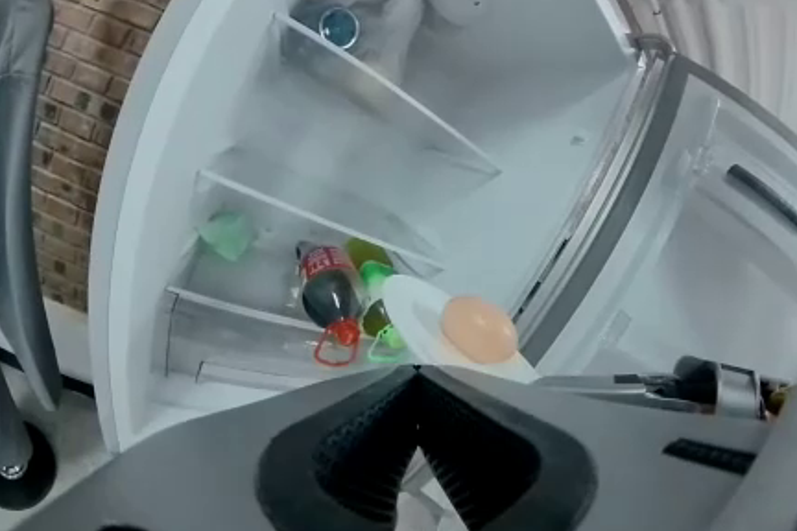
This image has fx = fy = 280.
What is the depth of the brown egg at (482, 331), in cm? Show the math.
Real span: about 5.9 cm
Edge pixels: (447, 305), (514, 355)
Span in the image = sqrt((514 - 447)^2 + (355 - 305)^2) = 84 px
Distance = focal length * real span / span in the image = 280 * 5.9 / 84 = 19.7 cm
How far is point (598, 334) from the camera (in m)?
0.291
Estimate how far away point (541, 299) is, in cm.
33.5
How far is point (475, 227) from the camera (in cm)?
47.6
